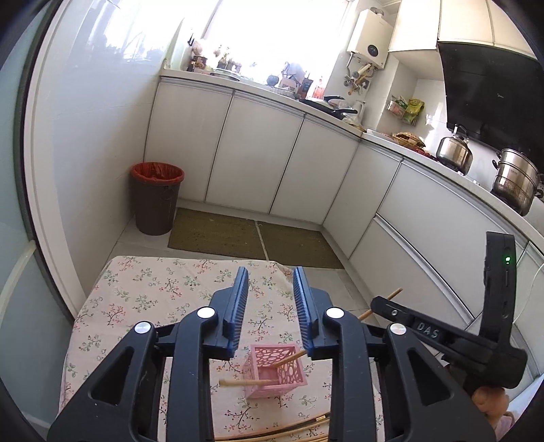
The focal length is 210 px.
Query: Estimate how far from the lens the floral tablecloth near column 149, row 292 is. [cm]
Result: 38.3
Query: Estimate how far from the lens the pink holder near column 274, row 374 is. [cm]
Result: 32.2
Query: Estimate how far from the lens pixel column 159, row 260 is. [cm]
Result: 46.7
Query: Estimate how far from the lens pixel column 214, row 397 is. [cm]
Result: 25.0
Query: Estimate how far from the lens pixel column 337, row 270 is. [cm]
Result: 117.3
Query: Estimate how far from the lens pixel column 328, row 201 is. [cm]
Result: 136.0
